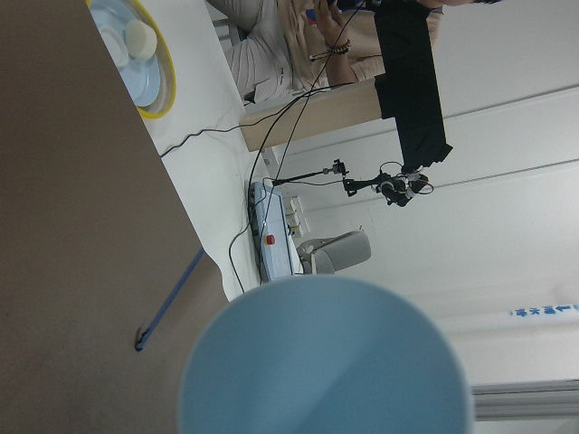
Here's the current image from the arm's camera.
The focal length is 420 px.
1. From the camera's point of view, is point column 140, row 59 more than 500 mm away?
Yes
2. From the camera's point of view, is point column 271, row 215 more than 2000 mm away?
No
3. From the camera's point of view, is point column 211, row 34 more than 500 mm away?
Yes
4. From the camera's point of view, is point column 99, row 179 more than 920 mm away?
No
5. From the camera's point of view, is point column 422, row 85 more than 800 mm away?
Yes
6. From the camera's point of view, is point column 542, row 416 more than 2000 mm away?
No
